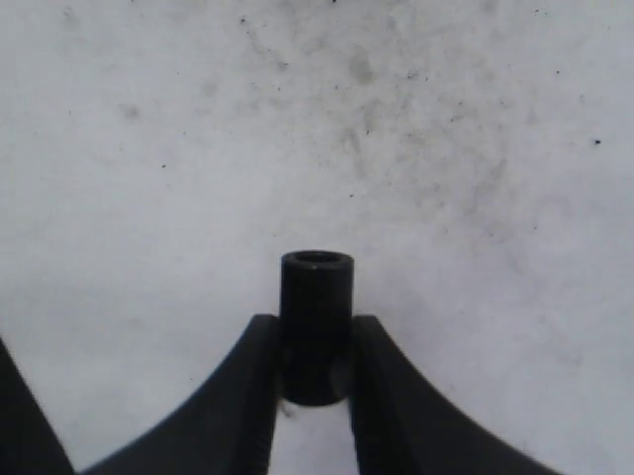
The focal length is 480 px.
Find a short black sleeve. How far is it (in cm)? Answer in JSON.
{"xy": [317, 282], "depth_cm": 11.1}
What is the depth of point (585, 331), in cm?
30.9
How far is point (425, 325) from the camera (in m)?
0.30
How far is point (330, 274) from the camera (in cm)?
11.1
